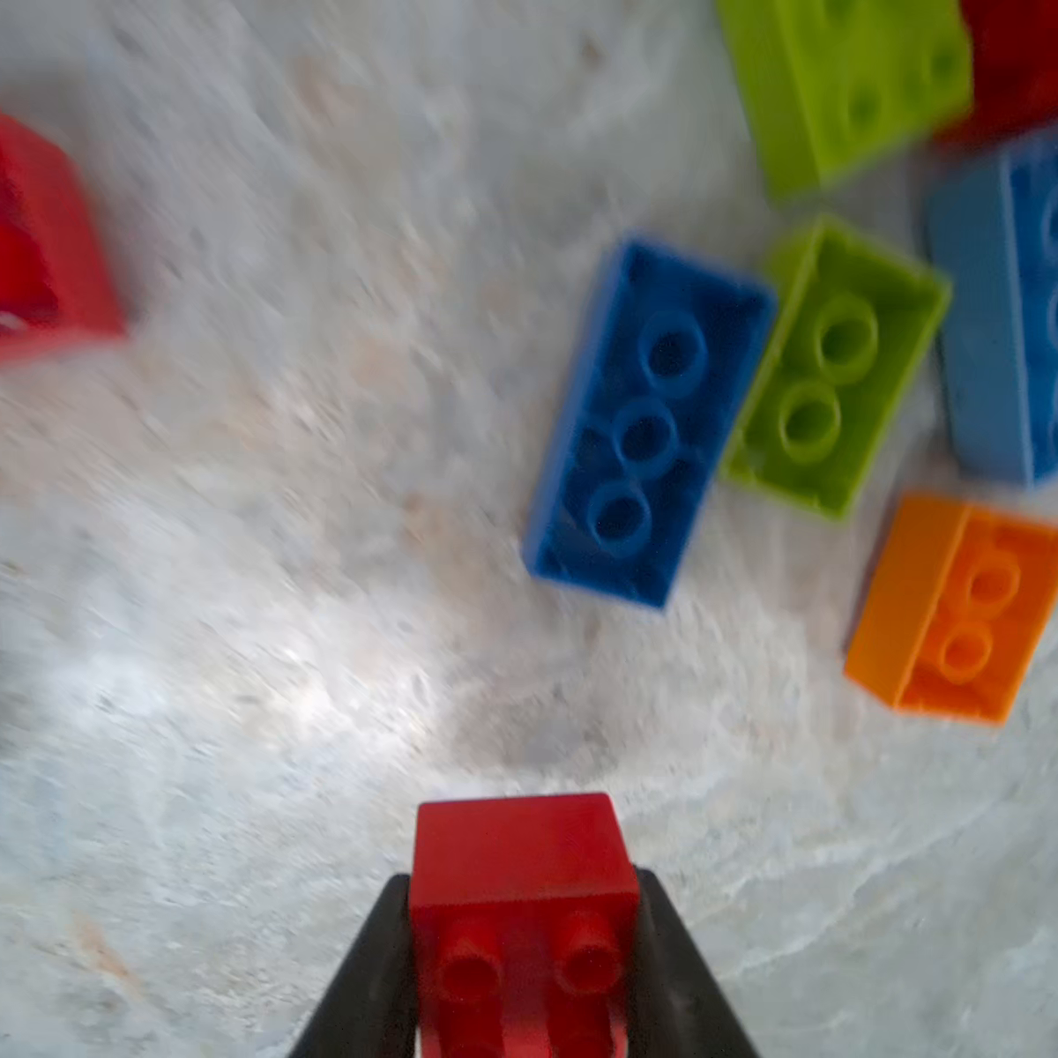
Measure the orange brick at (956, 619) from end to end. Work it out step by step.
True size ≈ 4.8 cm
Opposite edges: (926, 712), (993, 510)
Apparent size = √((993 - 926)² + (712 - 510)²) = 213 px
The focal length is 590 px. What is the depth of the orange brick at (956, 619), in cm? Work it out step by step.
Depth = focal length · true size / apparent size = 590 · 4.8 / 213 = 13.3 cm
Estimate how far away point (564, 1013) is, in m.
0.08
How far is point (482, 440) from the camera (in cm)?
13.9
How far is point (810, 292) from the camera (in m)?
0.12
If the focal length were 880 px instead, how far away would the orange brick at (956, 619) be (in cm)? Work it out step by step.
Depth = focal length · true size / apparent size = 880 · 4.8 / 213 = 19.8 cm
